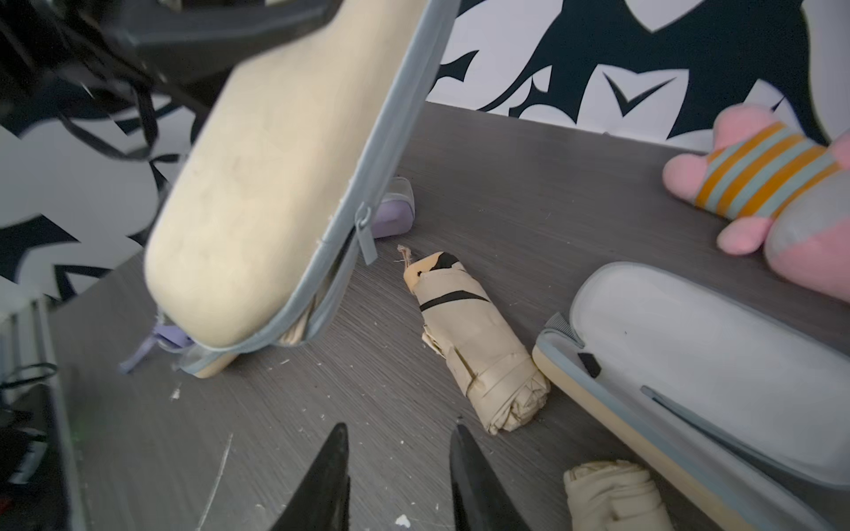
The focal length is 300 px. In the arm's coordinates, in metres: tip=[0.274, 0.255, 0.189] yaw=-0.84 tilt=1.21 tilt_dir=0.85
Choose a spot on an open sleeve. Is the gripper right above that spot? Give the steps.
Open sleeve: pixel (713, 350)
Going straight down, the gripper lands at: (477, 503)
Error right in the picture ≈ 0.203 m
Error up in the picture ≈ 0.092 m
Picture right, in the arm's axes = (cos(yaw), sin(yaw)) = (cos(-0.84), sin(-0.84)) = (0.667, -0.745)
Picture up, in the arm's axes = (-sin(yaw), cos(yaw)) = (0.745, 0.667)
Move = error right × picture right + error up × picture up = 0.203 × (0.667, -0.745) + 0.092 × (0.745, 0.667) = (0.204, -0.090) m
New position = tip + move = (0.274, 0.255) + (0.204, -0.090) = (0.478, 0.165) m
Length of the move = √(0.204² + (-0.090)²) = 0.223 m
Lined up (within 0.02 m)? 0.223 ≥ 0.02, so no
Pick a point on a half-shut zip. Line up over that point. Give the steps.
Half-shut zip: pixel (363, 230)
Going straight down, the gripper lands at: (477, 503)
Error right in the picture ≈ -0.010 m
Error up in the picture ≈ 0.060 m
Picture right, in the arm's axes = (cos(yaw), sin(yaw)) = (cos(-0.84), sin(-0.84)) = (0.667, -0.745)
Picture up, in the arm's axes = (-sin(yaw), cos(yaw)) = (0.745, 0.667)
Move = error right × picture right + error up × picture up = -0.010 × (0.667, -0.745) + 0.060 × (0.745, 0.667) = (0.038, 0.047) m
New position = tip + move = (0.274, 0.255) + (0.038, 0.047) = (0.312, 0.302) m
Length of the move = √(0.038² + 0.047²) = 0.060 m
Lined up to begin with (within 0.02 m)? 0.060 ≥ 0.02, so no
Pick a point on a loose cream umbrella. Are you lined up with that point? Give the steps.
Loose cream umbrella: pixel (478, 350)
Going straight down, the gripper lands at: (477, 503)
Error right in the picture ≈ 0.019 m
Error up in the picture ≈ 0.086 m
Picture right, in the arm's axes = (cos(yaw), sin(yaw)) = (cos(-0.84), sin(-0.84)) = (0.667, -0.745)
Picture up, in the arm's axes = (-sin(yaw), cos(yaw)) = (0.745, 0.667)
Move = error right × picture right + error up × picture up = 0.019 × (0.667, -0.745) + 0.086 × (0.745, 0.667) = (0.077, 0.043) m
New position = tip + move = (0.274, 0.255) + (0.077, 0.043) = (0.351, 0.298) m
Length of the move = √(0.077² + 0.043²) = 0.088 m
Lined up (within 0.02 m)? 0.088 ≥ 0.02, so no
